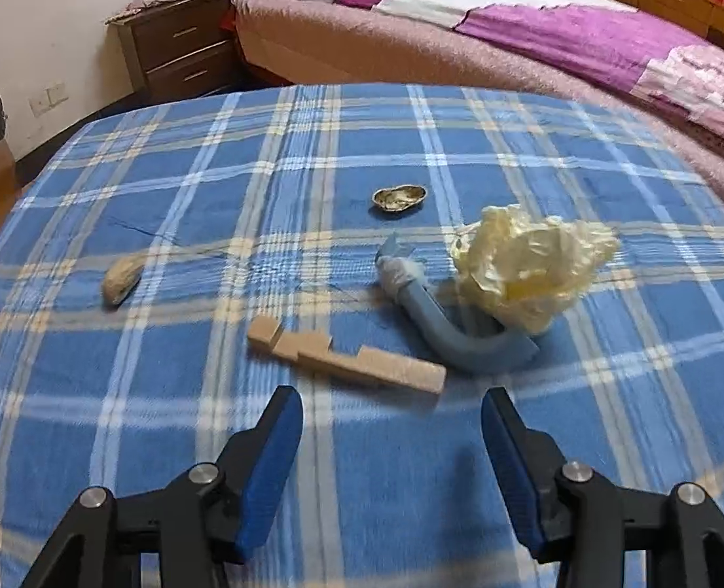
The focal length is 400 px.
[request] Say the depth of the surface at x=595, y=153. Answer in a sentence.
[reply] Along the camera's viewing axis, the surface at x=595, y=153 is 0.252 m out.
[request] camera to the surface at x=419, y=420 distance pls
Answer in a sentence.
[reply] The estimated depth of the surface at x=419, y=420 from the camera is 0.137 m.
[request] Compared with the surface at x=614, y=449, is the surface at x=660, y=21 farther from the camera? Return a boolean.
[reply] true
[request] Camera distance of the surface at x=484, y=19? Tell me briefly.
[reply] The surface at x=484, y=19 is at a depth of 0.725 m.
[request] Which is nearer to the camera, would you say: the surface at x=450, y=541 or the surface at x=565, y=33? Answer in a sentence.
[reply] Of the surface at x=450, y=541 and the surface at x=565, y=33, the one in front from the camera's view is the surface at x=450, y=541.
[request] Can you estimate how far the surface at x=484, y=19 is from the surface at x=614, y=449? Answer in a sentence.
[reply] The surface at x=614, y=449 and the surface at x=484, y=19 are 0.928 m apart.
